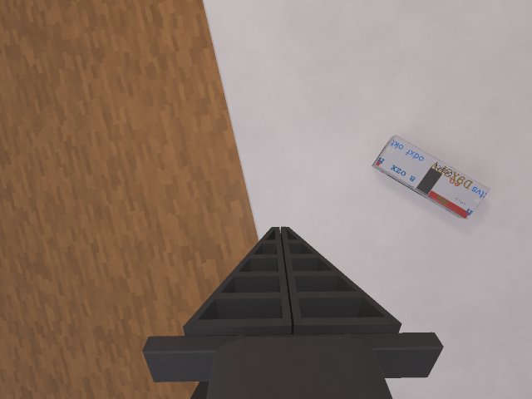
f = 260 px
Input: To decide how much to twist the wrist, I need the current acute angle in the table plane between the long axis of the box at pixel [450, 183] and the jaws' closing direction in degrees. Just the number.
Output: 32
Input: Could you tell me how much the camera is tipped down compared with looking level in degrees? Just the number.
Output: 80
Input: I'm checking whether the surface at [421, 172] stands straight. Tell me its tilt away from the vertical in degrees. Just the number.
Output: 90
